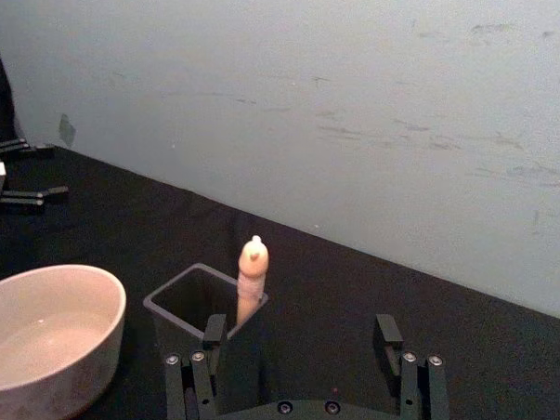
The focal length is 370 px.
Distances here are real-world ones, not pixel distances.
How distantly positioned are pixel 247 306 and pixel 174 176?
1.621 feet

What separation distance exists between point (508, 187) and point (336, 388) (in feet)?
0.898

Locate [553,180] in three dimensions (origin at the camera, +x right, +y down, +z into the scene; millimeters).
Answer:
(275, -29, 362)

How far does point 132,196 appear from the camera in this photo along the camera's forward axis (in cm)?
62.4

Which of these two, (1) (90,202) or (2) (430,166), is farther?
(1) (90,202)

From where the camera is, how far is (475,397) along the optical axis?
0.312 meters

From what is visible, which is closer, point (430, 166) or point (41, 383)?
point (41, 383)

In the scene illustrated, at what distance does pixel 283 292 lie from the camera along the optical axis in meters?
0.424

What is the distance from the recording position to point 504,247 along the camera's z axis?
1.347 ft

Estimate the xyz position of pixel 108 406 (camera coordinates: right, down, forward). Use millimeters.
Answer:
(-138, 158, 292)

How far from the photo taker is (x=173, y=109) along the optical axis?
606 mm

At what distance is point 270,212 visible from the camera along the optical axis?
0.577m

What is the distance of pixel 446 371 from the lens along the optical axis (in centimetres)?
33.4

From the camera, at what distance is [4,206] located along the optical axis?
0.360 meters

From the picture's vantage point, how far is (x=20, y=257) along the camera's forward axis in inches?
18.15

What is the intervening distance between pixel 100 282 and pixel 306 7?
14.61 inches

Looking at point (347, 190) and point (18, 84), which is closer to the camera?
point (347, 190)

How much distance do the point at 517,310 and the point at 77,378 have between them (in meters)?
0.438

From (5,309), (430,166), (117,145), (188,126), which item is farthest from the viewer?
(117,145)

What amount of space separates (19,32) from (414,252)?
0.875 meters

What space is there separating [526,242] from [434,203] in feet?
0.342

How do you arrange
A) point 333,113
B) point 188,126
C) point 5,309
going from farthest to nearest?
point 188,126 > point 333,113 > point 5,309

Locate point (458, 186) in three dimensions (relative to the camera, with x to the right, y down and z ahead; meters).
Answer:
(0.203, -0.027, 0.412)
